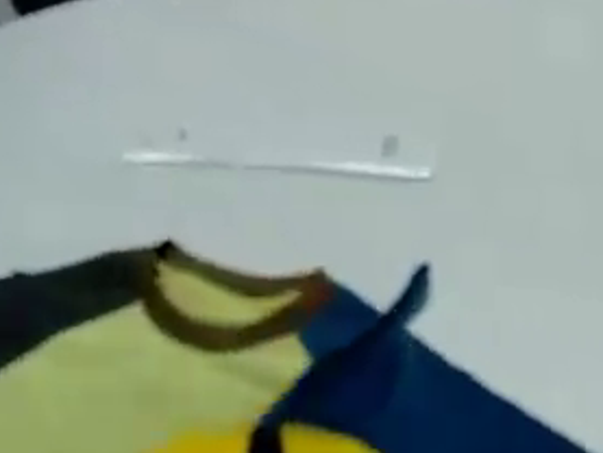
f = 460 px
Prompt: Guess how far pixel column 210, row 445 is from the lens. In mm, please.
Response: ~89 mm

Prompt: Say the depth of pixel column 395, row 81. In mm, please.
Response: ~445 mm

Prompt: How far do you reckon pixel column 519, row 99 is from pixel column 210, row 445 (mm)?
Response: ~421 mm

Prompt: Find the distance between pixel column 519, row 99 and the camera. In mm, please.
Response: ~397 mm

